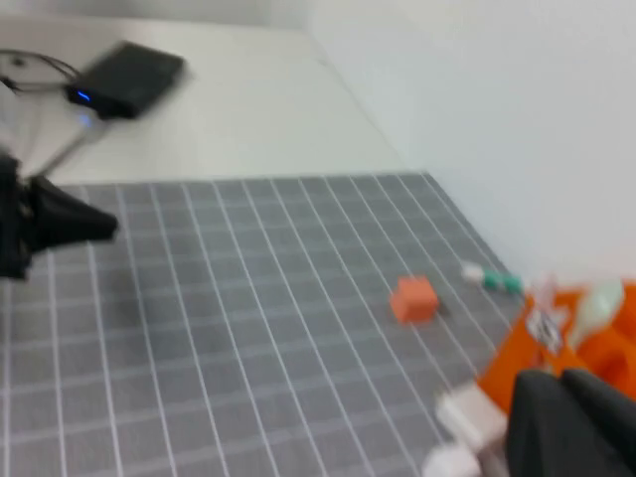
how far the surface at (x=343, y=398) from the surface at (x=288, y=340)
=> roughly 81 mm
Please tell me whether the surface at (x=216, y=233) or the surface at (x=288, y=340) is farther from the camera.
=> the surface at (x=216, y=233)
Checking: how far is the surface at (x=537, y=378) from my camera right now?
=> roughly 109 mm
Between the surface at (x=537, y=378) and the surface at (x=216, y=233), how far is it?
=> roughly 606 mm
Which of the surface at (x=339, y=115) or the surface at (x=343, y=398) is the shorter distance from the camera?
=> the surface at (x=343, y=398)
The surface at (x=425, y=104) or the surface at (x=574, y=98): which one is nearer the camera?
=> the surface at (x=574, y=98)
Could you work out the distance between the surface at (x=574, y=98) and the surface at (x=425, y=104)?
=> roughly 263 mm
